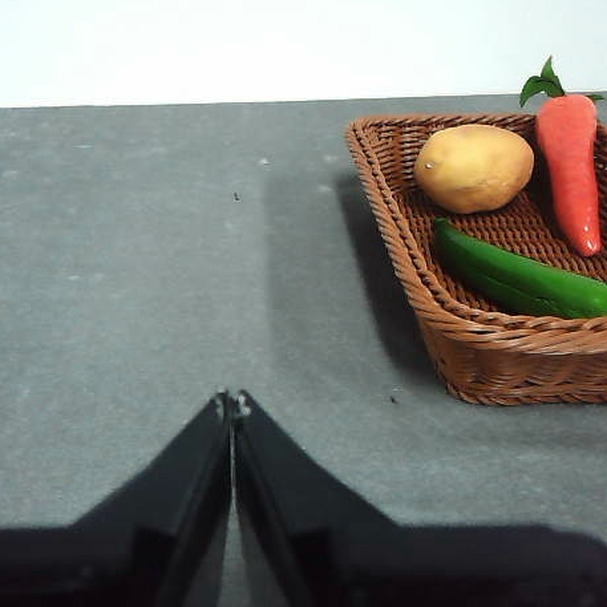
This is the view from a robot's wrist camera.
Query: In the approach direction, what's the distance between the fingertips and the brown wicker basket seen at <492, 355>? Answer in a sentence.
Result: The approach-axis offset between the TCP and the brown wicker basket seen at <492, 355> is 0.12 metres.
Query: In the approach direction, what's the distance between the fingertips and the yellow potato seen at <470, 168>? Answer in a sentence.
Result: The approach-axis offset between the TCP and the yellow potato seen at <470, 168> is 0.30 metres.
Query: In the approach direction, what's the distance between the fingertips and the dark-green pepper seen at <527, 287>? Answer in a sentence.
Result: The approach-axis offset between the TCP and the dark-green pepper seen at <527, 287> is 0.20 metres.
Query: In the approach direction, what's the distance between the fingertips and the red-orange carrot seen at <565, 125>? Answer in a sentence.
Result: The approach-axis offset between the TCP and the red-orange carrot seen at <565, 125> is 0.34 metres.
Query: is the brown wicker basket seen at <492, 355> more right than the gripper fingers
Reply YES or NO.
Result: YES.
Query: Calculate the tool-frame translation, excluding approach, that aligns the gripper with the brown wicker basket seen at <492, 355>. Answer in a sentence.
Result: The sideways and vertical offset from the gripper's axis to the brown wicker basket seen at <492, 355> is 0.11 metres to the right and 0.04 metres down.
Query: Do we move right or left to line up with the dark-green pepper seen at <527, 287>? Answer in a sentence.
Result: In the photo, the dark-green pepper seen at <527, 287> is found to the right of the gripper.
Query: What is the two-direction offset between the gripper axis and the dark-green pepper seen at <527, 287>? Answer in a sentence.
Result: To line the gripper up with the dark-green pepper seen at <527, 287> in its own frame, it should move 0.16 metres to the right and 0.04 metres down.
